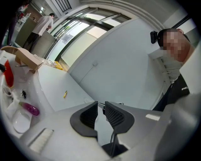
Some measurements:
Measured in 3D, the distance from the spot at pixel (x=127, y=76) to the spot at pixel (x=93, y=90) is 69.8 cm.
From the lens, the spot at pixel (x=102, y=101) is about 86.3 cm away.
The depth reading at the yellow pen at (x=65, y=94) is 38.6 cm.
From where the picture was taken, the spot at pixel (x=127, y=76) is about 85.2 cm away.
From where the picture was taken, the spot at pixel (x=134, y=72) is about 84.7 cm away.
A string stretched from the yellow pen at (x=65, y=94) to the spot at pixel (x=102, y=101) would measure 67.4 cm.
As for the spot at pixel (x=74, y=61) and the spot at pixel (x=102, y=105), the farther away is the spot at pixel (x=74, y=61).
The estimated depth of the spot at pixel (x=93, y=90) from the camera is 87.1 cm.
